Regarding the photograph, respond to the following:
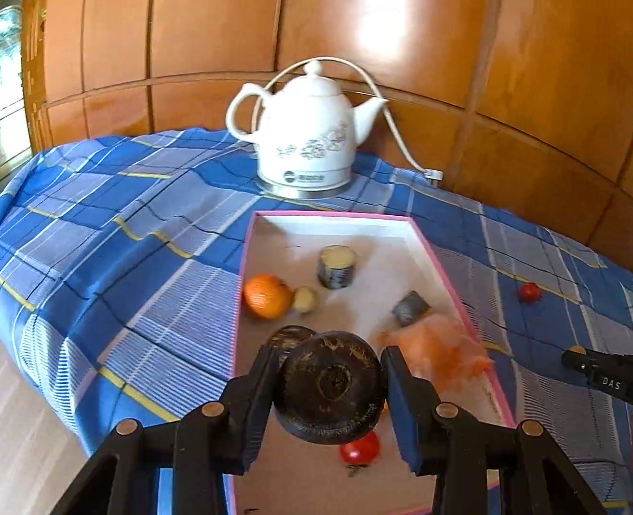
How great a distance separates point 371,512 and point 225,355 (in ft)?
0.52

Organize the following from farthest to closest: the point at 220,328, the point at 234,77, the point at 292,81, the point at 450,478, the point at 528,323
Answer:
the point at 234,77 > the point at 292,81 > the point at 528,323 > the point at 220,328 > the point at 450,478

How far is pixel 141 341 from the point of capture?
0.21m

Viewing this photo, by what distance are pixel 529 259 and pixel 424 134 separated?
298 mm

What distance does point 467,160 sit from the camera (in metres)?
0.50

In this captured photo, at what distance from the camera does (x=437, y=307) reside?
0.27m

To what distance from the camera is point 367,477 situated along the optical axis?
0.15 meters

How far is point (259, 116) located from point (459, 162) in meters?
0.43

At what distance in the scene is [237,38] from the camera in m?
0.49

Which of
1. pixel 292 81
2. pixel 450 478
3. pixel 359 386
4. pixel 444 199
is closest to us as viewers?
pixel 450 478

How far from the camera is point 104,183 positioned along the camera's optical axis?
446mm

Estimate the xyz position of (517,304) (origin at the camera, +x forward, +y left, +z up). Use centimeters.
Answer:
(30.0, -24.6, -5.4)

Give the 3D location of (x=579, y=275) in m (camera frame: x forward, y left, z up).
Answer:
(0.366, -0.459, -0.024)

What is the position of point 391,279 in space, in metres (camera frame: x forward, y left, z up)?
(0.301, -0.077, -0.023)

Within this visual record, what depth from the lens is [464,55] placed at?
38.7 cm

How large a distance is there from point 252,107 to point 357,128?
30.7 centimetres

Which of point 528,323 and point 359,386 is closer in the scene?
point 359,386

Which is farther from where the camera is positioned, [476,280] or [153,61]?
[153,61]

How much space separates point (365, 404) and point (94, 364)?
0.23 m

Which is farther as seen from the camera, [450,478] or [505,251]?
[505,251]

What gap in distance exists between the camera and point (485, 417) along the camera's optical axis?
0.18m

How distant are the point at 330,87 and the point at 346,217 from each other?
0.20 meters

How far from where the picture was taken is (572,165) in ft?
1.34
